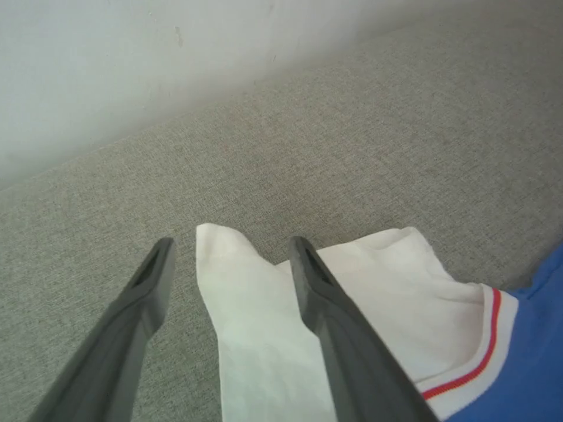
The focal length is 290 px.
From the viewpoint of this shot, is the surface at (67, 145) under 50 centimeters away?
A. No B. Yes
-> B
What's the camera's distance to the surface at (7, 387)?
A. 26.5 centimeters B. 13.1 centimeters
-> B
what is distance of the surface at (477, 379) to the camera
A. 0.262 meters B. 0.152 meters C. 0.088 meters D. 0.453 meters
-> B
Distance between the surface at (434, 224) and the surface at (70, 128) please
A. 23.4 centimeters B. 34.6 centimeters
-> B
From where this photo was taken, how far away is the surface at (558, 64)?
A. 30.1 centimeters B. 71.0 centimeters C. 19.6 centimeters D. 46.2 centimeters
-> A
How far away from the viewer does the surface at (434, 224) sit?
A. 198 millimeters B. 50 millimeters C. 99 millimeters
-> A
